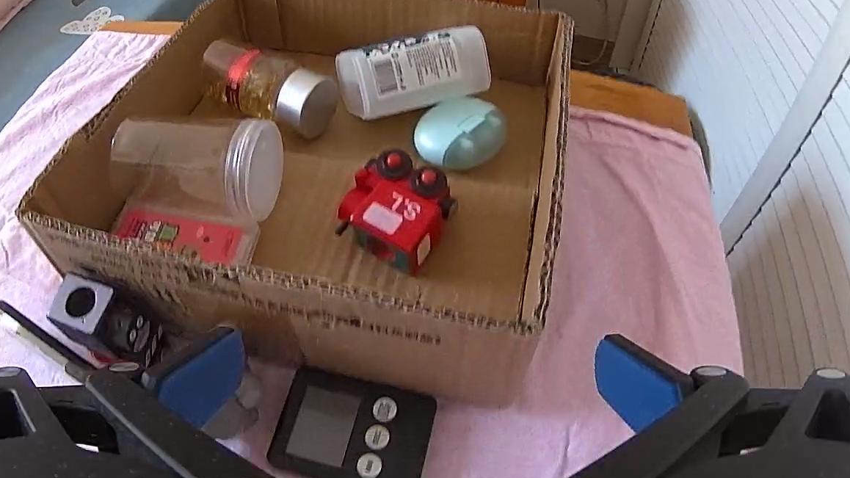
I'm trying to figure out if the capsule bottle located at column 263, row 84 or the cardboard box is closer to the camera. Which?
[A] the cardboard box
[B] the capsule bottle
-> [A] the cardboard box
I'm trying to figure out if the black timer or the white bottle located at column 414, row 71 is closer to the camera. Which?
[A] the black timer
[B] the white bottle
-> [A] the black timer
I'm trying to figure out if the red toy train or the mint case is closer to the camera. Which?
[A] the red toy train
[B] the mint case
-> [A] the red toy train
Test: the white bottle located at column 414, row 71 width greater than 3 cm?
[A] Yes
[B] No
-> [A] Yes
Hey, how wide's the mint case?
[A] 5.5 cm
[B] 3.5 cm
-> [A] 5.5 cm
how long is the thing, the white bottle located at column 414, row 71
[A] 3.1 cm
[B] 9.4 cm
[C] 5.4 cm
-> [B] 9.4 cm
